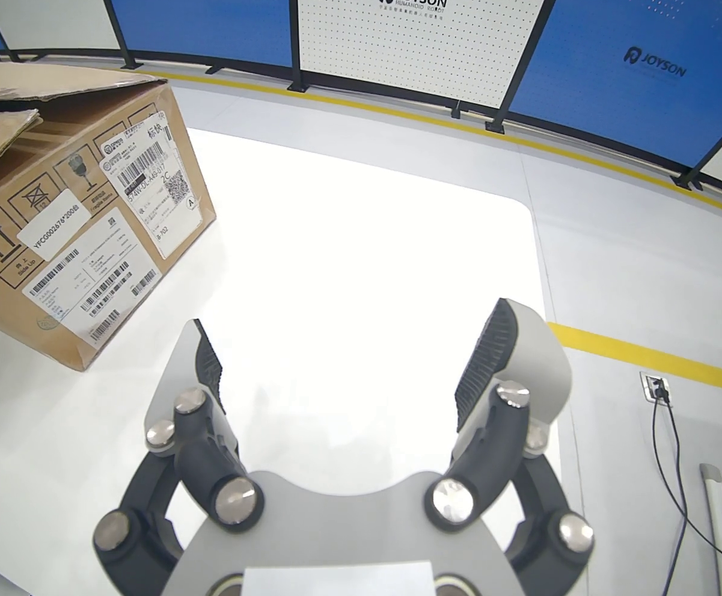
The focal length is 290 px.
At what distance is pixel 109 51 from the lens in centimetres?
212.6

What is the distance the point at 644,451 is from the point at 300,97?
2707 mm

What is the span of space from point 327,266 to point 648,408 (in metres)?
1.341

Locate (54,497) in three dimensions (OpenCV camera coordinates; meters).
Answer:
(-0.240, 0.156, 0.208)

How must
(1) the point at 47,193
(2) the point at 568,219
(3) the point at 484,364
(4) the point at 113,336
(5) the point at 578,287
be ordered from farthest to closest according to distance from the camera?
(2) the point at 568,219 > (5) the point at 578,287 > (4) the point at 113,336 > (1) the point at 47,193 > (3) the point at 484,364

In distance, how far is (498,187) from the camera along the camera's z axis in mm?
1669

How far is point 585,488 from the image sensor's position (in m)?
0.825

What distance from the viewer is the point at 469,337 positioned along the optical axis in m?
0.320

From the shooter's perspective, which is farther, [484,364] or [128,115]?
[128,115]

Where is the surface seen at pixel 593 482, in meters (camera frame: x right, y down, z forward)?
(0.695, 0.554, 0.836)

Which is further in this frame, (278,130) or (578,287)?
(278,130)

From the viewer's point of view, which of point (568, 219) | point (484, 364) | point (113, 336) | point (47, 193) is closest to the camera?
point (484, 364)

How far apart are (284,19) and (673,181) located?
3.090 m

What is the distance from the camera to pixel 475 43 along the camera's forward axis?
1.690 m

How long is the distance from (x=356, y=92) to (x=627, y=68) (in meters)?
1.791

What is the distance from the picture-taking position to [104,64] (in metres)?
2.121

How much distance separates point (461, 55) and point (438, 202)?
201.4 cm

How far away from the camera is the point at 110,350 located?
0.274 m

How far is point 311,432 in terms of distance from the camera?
0.834 ft

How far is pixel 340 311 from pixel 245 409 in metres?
0.131

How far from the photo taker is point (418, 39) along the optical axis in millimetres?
1762

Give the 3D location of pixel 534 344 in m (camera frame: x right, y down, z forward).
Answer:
(0.048, 0.014, 0.080)

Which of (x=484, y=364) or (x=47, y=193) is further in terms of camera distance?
(x=47, y=193)
